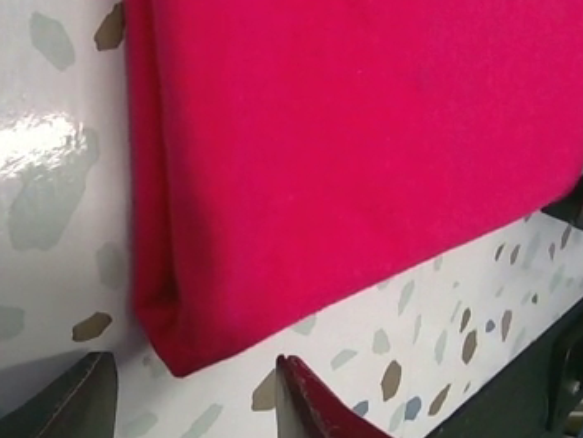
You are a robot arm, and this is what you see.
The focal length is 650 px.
The spot at [461, 390] has a depth from the camera of 33 centimetres.
The spot at [157, 313] has a depth from the camera of 15 centimetres.
Given the spot at [106, 232] and the spot at [468, 78], the farther one from the lens is the spot at [468, 78].
In camera coordinates, the spot at [534, 149] has a depth of 25 centimetres.
The spot at [322, 111] and the spot at [461, 390] are 22 centimetres apart.
In this image, the depth of the spot at [276, 321] is roughly 16 centimetres.
The spot at [322, 111] lies at roughly 16 centimetres from the camera.
